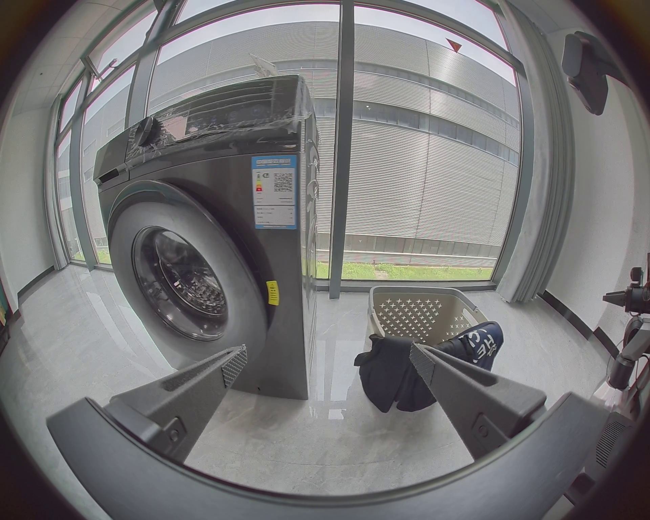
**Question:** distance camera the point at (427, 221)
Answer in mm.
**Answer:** About 1056 millimetres from the camera.

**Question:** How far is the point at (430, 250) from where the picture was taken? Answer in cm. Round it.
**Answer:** It's about 114 centimetres away.

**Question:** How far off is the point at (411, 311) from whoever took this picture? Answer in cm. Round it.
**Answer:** About 62 centimetres.

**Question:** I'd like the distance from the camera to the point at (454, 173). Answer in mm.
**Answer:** Roughly 914 millimetres from the viewpoint.

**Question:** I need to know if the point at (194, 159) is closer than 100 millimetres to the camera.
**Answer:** no

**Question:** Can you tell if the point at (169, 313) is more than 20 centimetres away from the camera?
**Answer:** yes

